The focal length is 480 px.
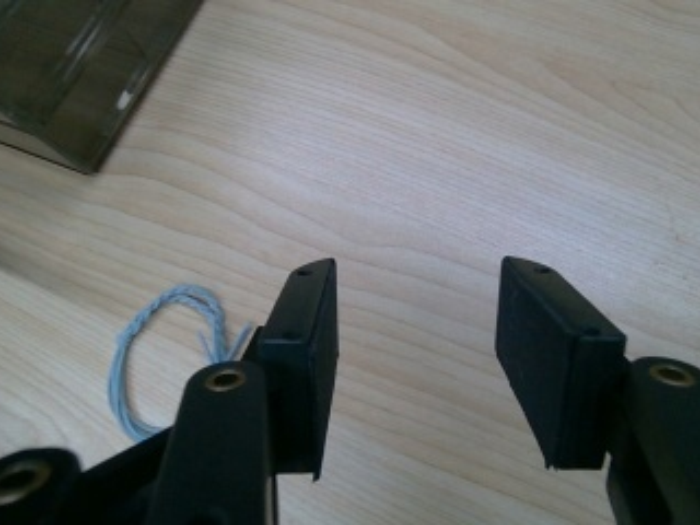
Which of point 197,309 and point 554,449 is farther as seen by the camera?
point 197,309

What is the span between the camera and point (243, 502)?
0.05 meters

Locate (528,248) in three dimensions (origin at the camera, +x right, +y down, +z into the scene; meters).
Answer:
(0.073, -0.006, 0.191)

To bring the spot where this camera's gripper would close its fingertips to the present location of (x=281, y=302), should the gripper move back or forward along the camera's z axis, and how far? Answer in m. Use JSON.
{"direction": "back", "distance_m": 0.026}

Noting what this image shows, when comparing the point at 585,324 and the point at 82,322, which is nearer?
the point at 585,324

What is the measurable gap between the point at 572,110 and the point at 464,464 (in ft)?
0.51

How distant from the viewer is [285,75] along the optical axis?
0.766 ft

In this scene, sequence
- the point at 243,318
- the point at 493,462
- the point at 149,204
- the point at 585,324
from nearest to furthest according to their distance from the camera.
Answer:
the point at 585,324
the point at 493,462
the point at 243,318
the point at 149,204

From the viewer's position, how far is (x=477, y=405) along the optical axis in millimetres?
176

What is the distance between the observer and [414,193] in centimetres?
20.5

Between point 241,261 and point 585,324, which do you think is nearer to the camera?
point 585,324

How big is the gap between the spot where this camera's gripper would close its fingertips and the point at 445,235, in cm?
9.1

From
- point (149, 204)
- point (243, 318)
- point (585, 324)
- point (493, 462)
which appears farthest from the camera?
point (149, 204)

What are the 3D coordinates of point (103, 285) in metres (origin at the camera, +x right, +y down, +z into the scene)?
(-0.107, 0.010, 0.213)

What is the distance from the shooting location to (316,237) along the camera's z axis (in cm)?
20.5

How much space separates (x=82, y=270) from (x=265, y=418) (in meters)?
0.19

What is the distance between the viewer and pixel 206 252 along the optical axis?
0.21 meters

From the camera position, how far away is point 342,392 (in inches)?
7.27

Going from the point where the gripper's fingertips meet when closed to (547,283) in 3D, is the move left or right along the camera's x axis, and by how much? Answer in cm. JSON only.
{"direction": "right", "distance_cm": 2.1}

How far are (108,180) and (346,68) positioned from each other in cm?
12.5

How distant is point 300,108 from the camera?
226mm

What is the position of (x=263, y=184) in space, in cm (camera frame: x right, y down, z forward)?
(-3.8, -3.5, 21.7)

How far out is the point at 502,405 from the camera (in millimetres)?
175

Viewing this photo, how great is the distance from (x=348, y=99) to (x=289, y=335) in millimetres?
174

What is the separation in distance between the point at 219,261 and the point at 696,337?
0.19m

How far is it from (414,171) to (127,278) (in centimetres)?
13.3

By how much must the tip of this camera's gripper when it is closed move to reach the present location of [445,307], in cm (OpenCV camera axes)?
(2.3, 1.1, 7.7)
